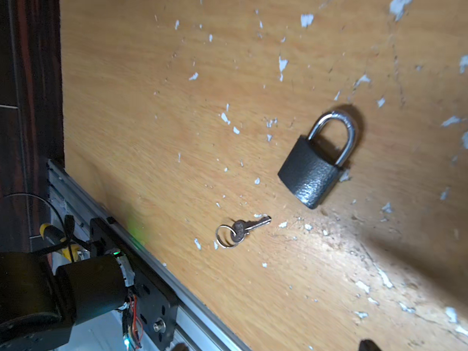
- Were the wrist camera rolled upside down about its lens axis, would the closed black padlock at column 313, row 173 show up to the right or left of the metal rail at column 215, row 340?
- left
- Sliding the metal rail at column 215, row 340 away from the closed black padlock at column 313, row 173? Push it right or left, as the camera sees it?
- left
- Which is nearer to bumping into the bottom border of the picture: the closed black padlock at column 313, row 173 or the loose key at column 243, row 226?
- the loose key
